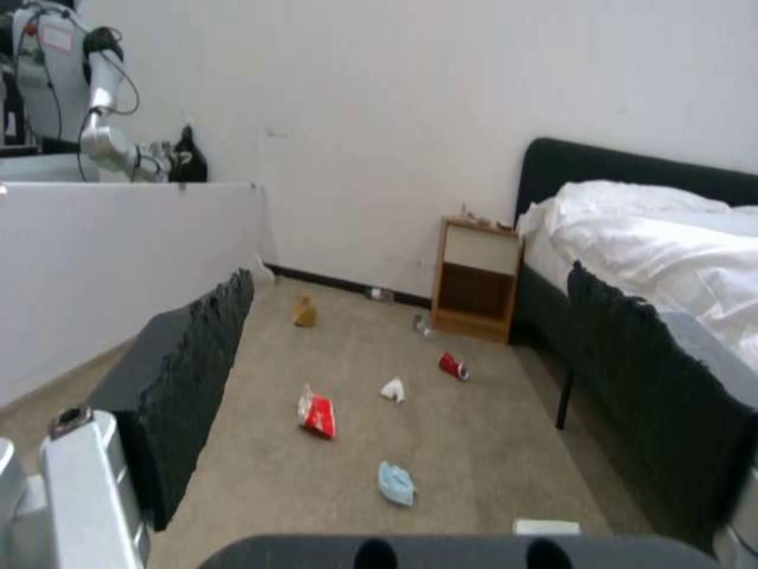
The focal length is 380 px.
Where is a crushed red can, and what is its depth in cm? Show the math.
Position in the image: (314, 409)
Endpoints: (299, 403), (335, 421)
Apparent size = sqrt((335 - 299)**2 + (421 - 403)**2) = 40 px
Actual size ~ 11.2 cm
Depth = focal length * actual size / apparent size = 380 * 11.2 / 40 = 106.4 cm
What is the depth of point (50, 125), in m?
1.53
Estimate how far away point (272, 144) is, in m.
2.31
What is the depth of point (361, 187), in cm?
227.5
